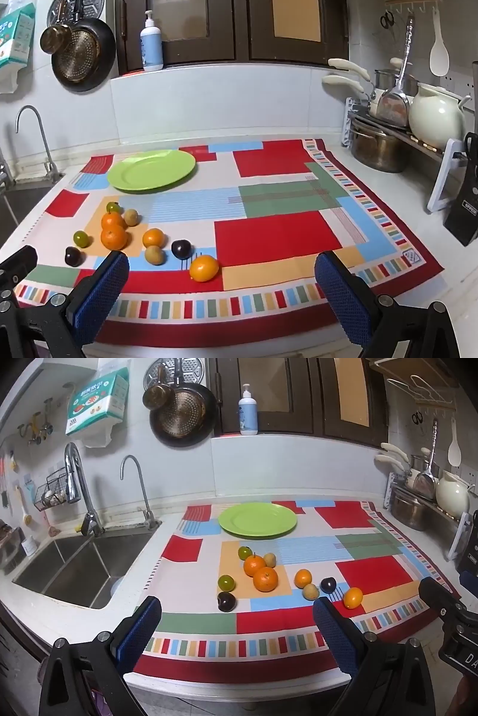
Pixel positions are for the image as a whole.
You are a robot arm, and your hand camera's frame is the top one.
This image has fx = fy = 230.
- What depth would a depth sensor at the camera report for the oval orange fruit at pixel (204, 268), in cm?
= 25.3
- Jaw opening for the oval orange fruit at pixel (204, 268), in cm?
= 3.8
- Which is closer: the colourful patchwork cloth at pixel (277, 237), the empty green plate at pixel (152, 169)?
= colourful patchwork cloth
